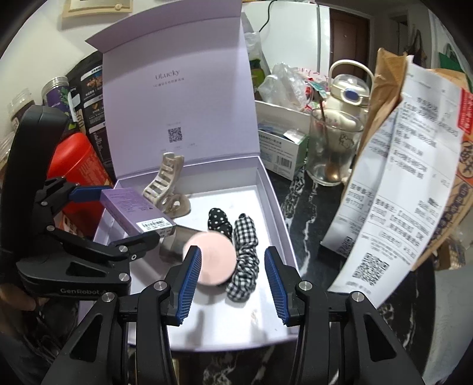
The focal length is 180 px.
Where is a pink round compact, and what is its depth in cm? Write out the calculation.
Position in the image: (219, 254)
Edge pixels: (198, 233), (225, 281)
Size in the image = sqrt((225 - 198)**2 + (281 - 233)**2) = 55 px
Actual size ~ 5.1 cm
Depth = focal length * actual size / size in the image = 180 * 5.1 / 55 = 16.7 cm
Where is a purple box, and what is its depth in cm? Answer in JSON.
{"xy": [130, 209], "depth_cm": 16.6}
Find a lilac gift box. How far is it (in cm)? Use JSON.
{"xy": [178, 88], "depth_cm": 20.2}
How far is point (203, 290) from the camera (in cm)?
18.4
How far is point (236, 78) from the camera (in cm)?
20.1
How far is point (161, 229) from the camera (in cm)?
16.3
